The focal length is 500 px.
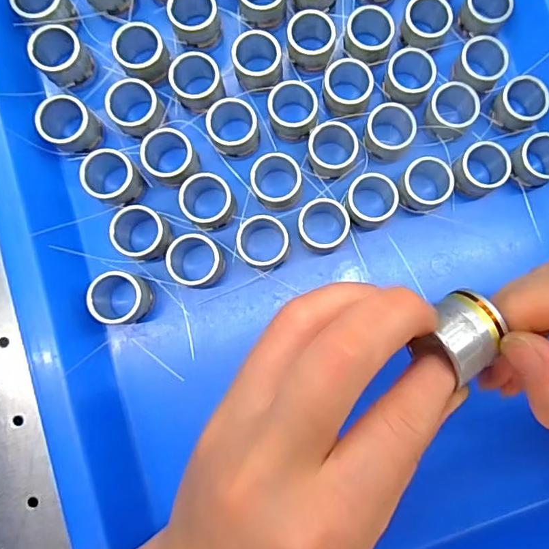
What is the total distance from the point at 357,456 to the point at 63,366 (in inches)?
6.08

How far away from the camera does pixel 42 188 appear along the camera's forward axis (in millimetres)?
255

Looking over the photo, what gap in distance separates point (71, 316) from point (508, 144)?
239 mm

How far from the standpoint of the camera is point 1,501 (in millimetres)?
262

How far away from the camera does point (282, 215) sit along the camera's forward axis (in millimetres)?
257

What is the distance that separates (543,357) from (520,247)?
134mm

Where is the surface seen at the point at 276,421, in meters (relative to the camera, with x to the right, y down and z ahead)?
(0.002, 0.036, 0.124)

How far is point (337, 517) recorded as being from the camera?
0.398 feet

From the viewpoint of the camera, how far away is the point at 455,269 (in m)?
0.256

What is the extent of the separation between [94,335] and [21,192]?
0.074m

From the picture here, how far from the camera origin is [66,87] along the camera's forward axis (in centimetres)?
26.7

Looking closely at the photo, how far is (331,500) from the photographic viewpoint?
122 mm

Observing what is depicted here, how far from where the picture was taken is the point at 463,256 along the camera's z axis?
257 millimetres

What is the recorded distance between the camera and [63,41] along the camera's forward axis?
26.3 cm

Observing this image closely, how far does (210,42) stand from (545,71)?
180mm

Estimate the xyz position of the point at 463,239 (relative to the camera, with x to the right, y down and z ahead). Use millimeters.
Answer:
(103, -19, 258)

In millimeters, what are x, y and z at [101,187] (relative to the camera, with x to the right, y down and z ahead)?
(-86, -46, 266)

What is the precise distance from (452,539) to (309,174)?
0.648ft
